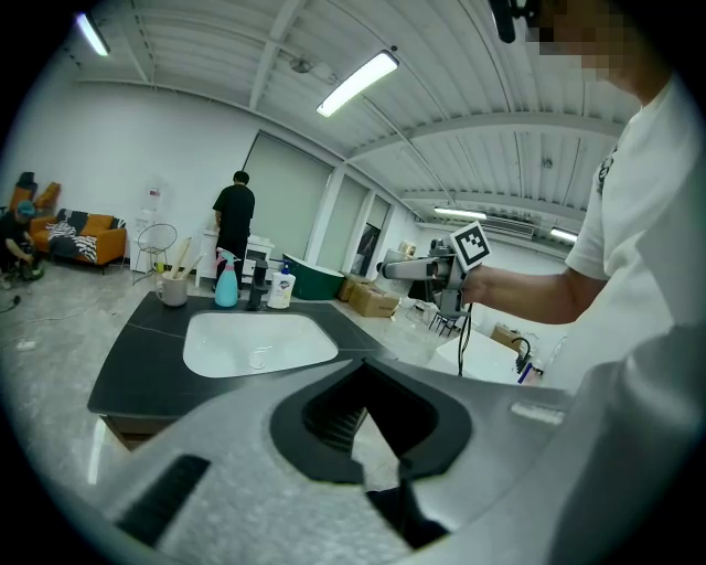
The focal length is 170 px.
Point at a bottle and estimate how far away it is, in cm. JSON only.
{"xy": [282, 281], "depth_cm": 62.0}
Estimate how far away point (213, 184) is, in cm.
188.4
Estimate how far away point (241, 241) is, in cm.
181.5
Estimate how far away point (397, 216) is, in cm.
444.8
